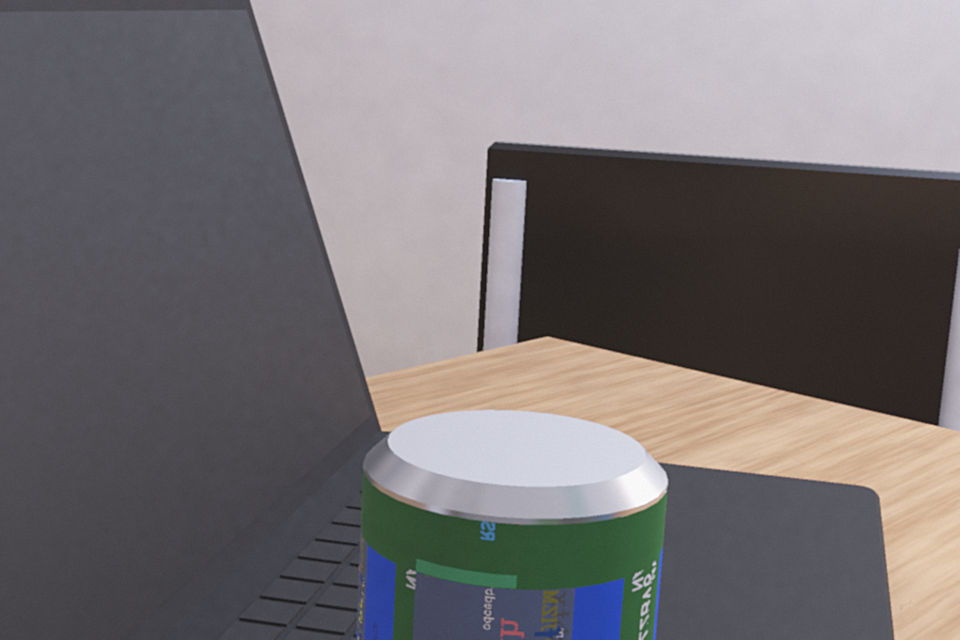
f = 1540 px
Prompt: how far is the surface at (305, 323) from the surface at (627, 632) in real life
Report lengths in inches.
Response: 15.9

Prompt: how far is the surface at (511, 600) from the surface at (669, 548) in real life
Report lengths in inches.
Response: 13.2

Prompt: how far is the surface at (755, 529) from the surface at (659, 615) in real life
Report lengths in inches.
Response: 4.0

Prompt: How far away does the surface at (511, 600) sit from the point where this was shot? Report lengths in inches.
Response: 9.7

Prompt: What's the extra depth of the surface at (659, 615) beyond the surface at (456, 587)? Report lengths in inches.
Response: 10.3

